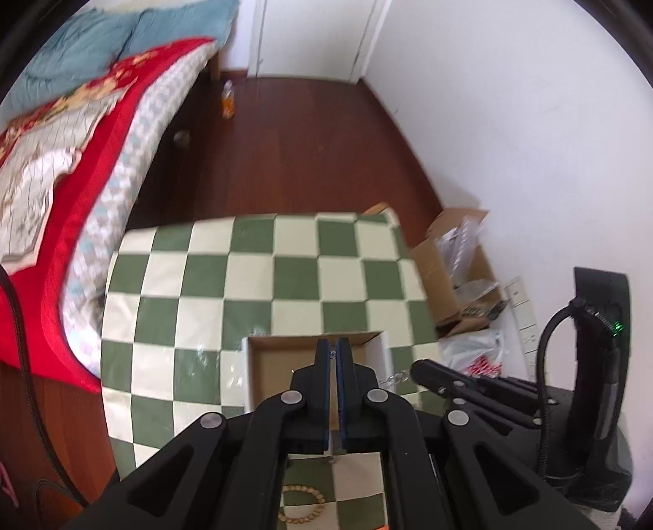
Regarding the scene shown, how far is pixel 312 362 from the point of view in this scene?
36.0 cm

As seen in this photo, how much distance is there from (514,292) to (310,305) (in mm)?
800

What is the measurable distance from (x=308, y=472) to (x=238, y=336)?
228 mm

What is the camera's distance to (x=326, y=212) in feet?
3.571

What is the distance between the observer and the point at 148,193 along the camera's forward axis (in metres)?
0.958

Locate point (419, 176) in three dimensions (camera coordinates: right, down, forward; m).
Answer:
(0.508, -0.492, 1.312)

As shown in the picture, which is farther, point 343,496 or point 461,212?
point 461,212

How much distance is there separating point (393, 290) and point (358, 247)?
0.331ft

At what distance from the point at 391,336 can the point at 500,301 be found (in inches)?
26.06

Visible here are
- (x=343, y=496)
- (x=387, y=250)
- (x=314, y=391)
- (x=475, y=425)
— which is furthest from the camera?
(x=387, y=250)

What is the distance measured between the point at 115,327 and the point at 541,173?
1.175 meters

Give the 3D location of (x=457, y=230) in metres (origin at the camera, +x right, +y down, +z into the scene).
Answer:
(0.498, -0.137, 0.898)

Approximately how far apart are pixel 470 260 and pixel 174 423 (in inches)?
41.35

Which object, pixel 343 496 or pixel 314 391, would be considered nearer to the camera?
pixel 314 391

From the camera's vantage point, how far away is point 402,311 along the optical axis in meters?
0.430

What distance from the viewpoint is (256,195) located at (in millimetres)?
1060

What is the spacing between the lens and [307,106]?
1.521m

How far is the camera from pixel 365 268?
17.92 inches

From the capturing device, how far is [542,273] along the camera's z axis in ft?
2.096

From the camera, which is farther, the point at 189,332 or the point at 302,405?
the point at 189,332

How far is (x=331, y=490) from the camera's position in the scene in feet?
0.881

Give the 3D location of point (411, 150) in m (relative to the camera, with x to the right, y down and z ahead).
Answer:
(0.492, -0.677, 1.363)

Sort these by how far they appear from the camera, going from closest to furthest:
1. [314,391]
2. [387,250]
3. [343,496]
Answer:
[314,391], [343,496], [387,250]
